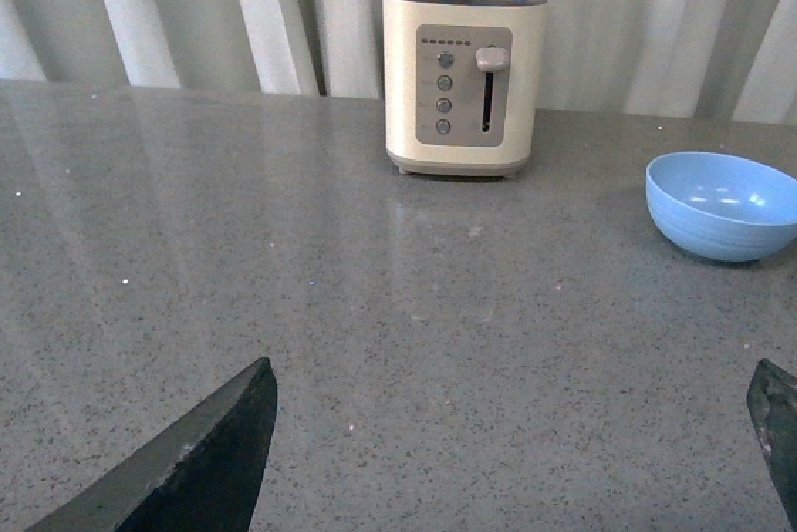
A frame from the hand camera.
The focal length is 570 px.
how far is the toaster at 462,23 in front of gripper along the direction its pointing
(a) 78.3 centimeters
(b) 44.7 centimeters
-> b
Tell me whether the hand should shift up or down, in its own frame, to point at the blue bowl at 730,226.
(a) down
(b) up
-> a
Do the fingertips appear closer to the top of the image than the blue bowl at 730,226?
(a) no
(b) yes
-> a
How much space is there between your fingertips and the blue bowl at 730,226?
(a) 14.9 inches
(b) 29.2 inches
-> a
